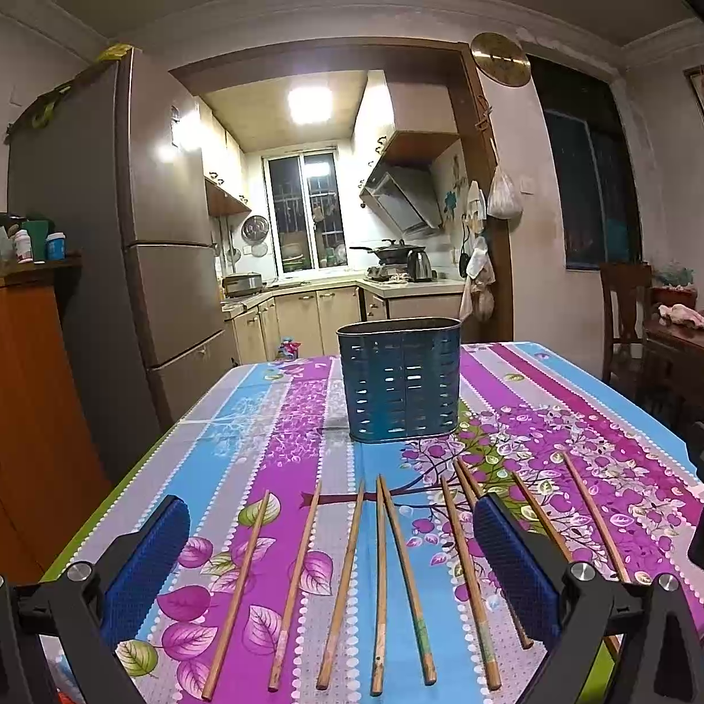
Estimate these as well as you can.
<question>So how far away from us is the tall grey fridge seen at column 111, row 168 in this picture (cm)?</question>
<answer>The camera is 69.9 centimetres from the tall grey fridge seen at column 111, row 168.</answer>
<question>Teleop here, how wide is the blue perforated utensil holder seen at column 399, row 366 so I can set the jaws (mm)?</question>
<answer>I'd say 141 millimetres.</answer>
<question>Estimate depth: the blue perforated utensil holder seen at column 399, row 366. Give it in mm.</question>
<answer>Around 409 millimetres.</answer>
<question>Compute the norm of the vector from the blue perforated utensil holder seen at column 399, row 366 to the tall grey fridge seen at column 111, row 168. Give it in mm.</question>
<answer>roughly 955 millimetres</answer>
